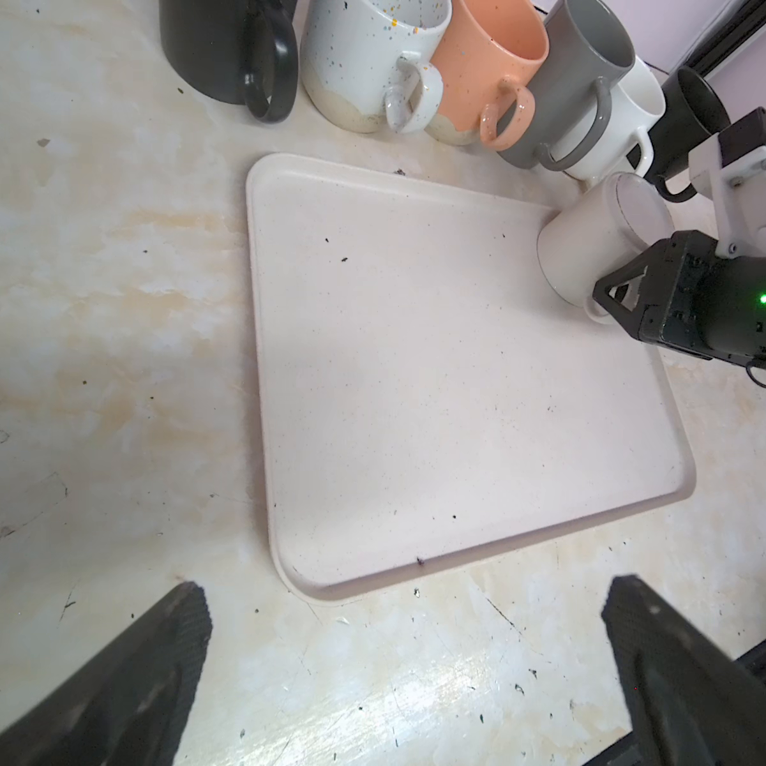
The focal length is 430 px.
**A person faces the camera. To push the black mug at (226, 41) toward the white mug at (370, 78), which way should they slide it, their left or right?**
left

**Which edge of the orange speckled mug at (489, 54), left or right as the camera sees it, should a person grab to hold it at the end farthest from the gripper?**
right

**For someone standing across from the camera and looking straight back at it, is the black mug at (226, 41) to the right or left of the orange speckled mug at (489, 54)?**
right

